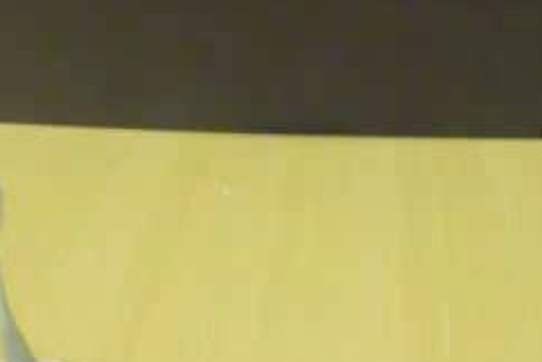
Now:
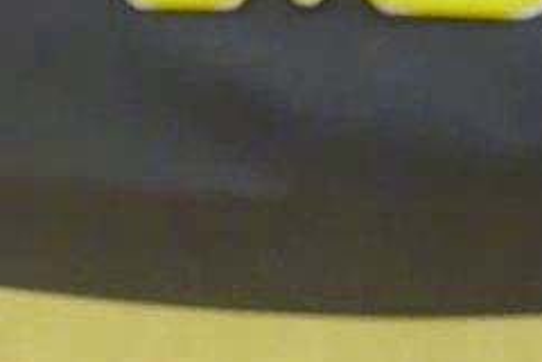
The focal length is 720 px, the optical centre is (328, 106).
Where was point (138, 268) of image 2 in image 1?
out of view
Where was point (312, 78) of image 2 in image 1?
out of view
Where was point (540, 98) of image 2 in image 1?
out of view
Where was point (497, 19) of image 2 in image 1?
out of view
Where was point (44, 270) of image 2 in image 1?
out of view
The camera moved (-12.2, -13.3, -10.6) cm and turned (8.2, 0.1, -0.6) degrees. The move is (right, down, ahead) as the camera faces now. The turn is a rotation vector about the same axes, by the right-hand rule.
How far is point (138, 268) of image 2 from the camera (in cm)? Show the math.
Match in image 1: out of view, so can't triangulate
Estimated depth ≈ 64.4 cm
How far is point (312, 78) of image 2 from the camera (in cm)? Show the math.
Match in image 1: out of view, so can't triangulate
Estimated depth ≈ 56.2 cm
